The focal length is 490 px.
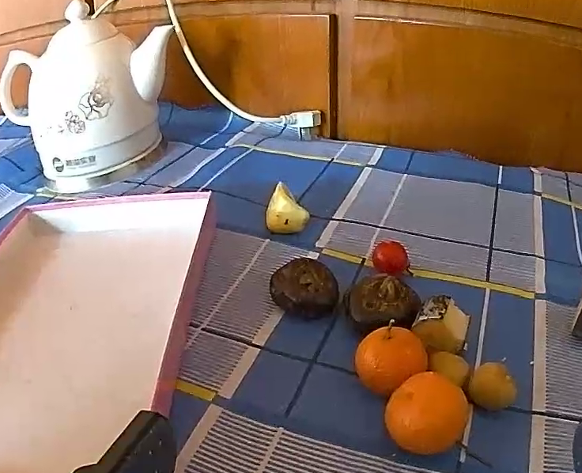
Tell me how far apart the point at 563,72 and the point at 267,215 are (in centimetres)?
35.0

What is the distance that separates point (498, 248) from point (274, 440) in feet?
0.79

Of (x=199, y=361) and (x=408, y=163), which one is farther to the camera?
(x=408, y=163)

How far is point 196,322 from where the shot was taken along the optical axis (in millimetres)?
314

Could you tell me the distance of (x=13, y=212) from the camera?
1.531 ft

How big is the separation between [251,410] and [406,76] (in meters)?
0.41

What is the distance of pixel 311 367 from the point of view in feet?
0.91

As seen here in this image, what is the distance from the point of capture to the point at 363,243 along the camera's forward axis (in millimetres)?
384

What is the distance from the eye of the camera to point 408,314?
28.9 centimetres

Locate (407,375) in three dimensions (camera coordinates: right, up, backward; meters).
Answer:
(0.059, -0.072, -0.239)

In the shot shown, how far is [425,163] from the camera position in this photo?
49.5 cm

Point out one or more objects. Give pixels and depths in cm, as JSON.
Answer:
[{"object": "small red fruit", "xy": [390, 256], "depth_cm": 34.0}, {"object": "pink-rimmed white tray", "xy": [190, 288], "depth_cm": 31.4}, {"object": "white floral electric kettle", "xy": [96, 110], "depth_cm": 45.8}]

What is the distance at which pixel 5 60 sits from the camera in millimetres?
740

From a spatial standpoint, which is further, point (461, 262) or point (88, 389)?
point (461, 262)

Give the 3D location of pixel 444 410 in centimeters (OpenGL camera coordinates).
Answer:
(7.1, -8.2, -21.0)

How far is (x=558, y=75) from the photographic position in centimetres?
44.7

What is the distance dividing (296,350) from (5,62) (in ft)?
2.63

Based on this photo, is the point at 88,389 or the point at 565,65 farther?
the point at 565,65
